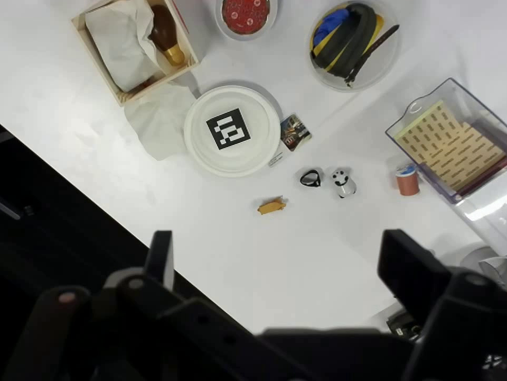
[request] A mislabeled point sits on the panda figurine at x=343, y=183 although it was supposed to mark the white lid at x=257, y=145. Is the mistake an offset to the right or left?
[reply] Right.
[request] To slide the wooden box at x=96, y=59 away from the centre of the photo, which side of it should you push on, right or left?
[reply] Right.
